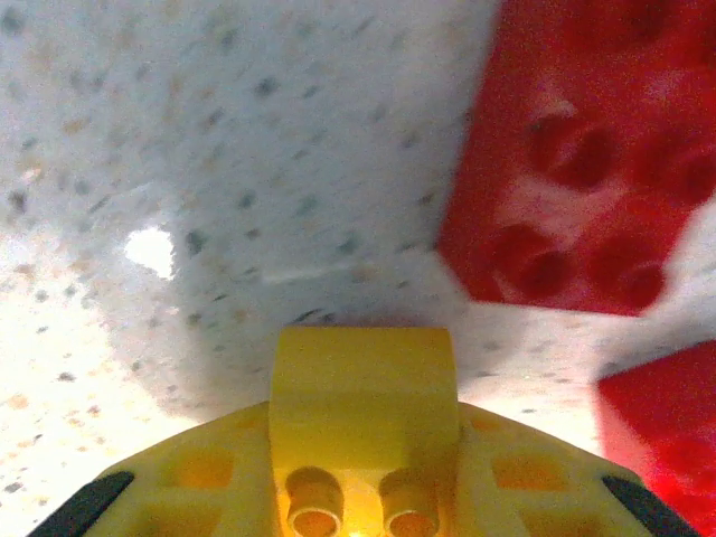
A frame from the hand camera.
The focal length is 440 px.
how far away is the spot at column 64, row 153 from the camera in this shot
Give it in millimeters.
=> 67 millimeters
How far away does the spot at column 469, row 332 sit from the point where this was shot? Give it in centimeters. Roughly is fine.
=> 9 centimeters
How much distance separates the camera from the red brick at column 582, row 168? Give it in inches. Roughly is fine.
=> 2 inches
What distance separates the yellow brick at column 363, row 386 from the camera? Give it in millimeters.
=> 69 millimeters
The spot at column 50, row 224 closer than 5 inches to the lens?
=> Yes
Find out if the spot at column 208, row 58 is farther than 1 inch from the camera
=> Yes
